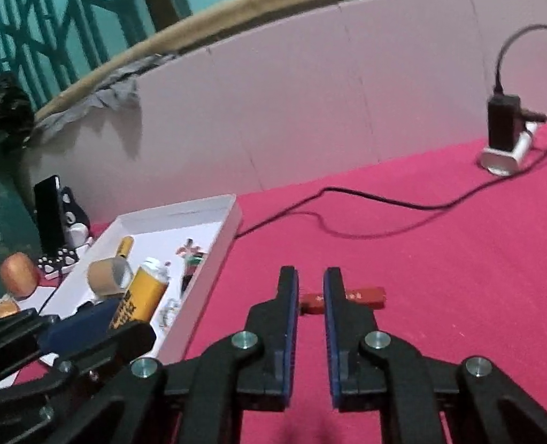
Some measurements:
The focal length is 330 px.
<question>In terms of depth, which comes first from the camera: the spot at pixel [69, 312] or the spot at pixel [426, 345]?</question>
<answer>spot at pixel [426, 345]</answer>
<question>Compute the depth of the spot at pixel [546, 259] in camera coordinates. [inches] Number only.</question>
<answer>9.0</answer>
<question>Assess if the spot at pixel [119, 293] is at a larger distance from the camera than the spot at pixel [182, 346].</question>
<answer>Yes.</answer>
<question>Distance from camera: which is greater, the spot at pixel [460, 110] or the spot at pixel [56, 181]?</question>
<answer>spot at pixel [56, 181]</answer>
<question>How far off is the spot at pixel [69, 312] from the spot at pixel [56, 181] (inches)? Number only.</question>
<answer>10.6</answer>
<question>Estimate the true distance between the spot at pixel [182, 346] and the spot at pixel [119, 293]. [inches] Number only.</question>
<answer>6.2</answer>
